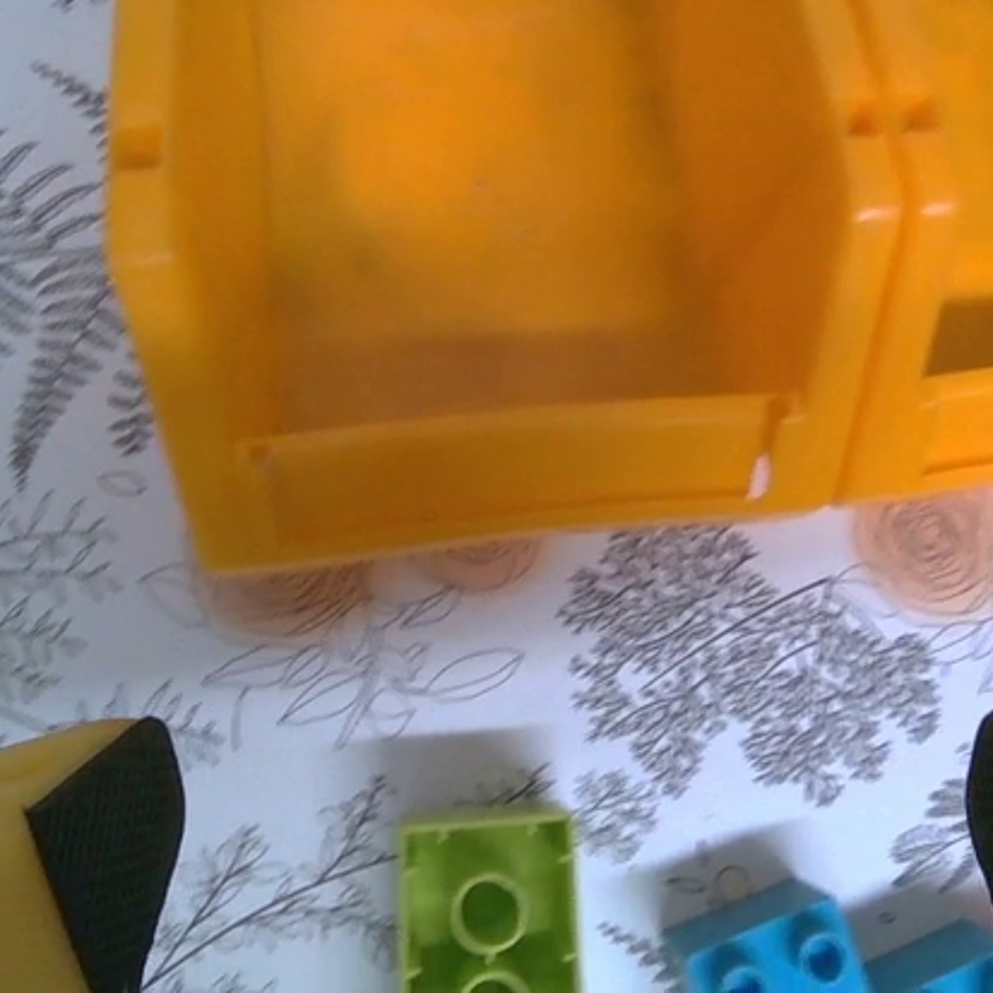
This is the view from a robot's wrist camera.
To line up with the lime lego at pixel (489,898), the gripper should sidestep left.
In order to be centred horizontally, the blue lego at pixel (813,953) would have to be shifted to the left.
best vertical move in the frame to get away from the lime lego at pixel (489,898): up
